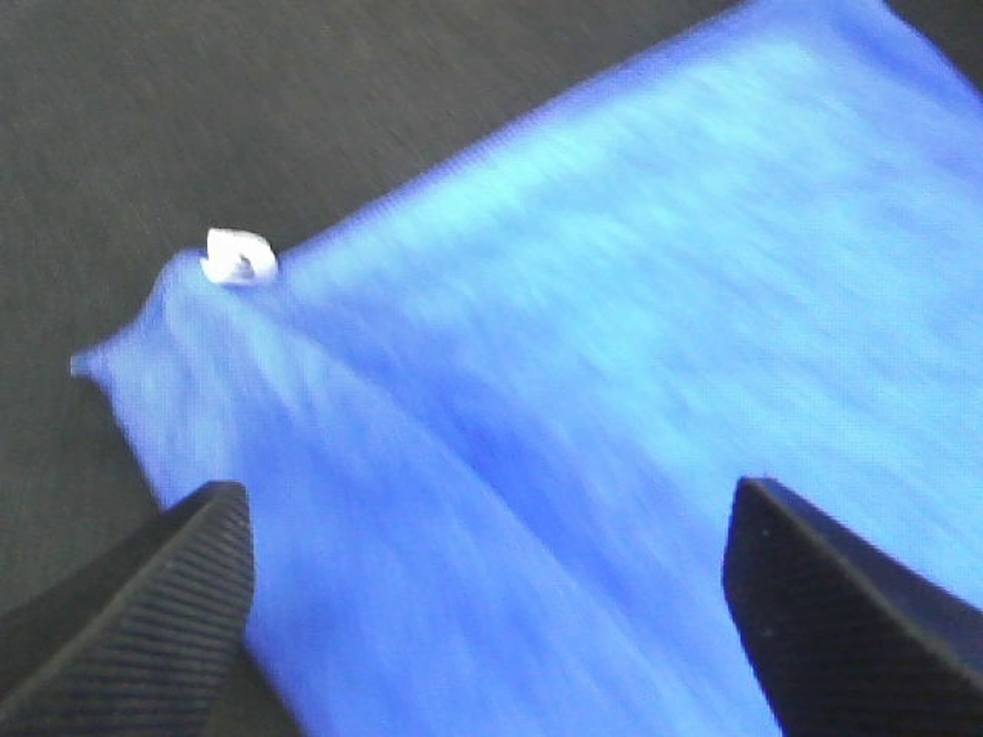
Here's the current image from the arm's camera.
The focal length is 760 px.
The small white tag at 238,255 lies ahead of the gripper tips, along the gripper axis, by 0.135 meters.
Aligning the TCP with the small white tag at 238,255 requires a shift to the left.
